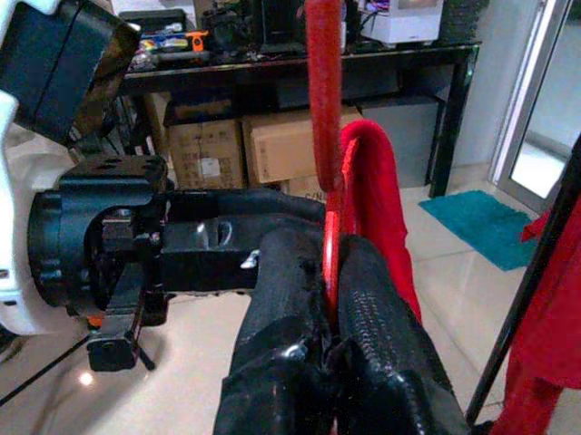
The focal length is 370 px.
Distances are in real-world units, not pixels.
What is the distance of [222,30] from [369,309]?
1.233 m

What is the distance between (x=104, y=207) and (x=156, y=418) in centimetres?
96.7

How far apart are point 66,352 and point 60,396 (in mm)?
136

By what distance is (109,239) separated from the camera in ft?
0.424

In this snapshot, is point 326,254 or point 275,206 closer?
point 326,254

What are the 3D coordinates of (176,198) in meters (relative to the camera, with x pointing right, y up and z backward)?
(-0.047, 0.005, -0.152)

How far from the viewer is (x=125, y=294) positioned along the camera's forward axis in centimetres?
13.1

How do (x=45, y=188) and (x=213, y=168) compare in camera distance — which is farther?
(x=213, y=168)

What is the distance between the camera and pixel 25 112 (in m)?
0.121

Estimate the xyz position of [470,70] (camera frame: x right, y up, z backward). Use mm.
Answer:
(574, 450, -1171)

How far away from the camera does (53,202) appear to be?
0.421ft

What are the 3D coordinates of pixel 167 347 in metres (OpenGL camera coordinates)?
(-0.335, -0.372, -1.006)

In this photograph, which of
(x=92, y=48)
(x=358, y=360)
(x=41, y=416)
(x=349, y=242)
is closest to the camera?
(x=358, y=360)

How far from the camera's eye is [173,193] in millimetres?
151

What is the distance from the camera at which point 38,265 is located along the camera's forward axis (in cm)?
12.7

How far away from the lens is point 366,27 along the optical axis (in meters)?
1.186

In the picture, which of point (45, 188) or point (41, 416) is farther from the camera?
point (41, 416)

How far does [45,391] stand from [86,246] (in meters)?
1.103

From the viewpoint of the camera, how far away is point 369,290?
69 millimetres

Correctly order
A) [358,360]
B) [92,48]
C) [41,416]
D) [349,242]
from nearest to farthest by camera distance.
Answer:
1. [358,360]
2. [349,242]
3. [92,48]
4. [41,416]

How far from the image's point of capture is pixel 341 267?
0.076 metres

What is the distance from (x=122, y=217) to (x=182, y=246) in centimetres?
2.3

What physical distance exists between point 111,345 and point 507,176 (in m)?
1.534
